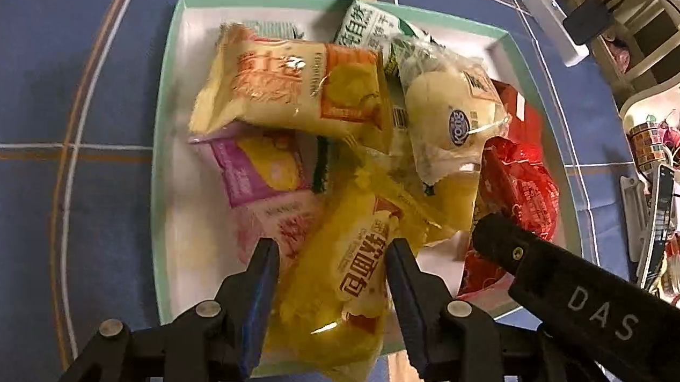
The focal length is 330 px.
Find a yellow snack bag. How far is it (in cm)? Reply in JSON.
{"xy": [318, 88], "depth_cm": 15.2}
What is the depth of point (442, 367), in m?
0.06
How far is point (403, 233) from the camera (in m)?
0.15
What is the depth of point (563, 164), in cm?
22.8
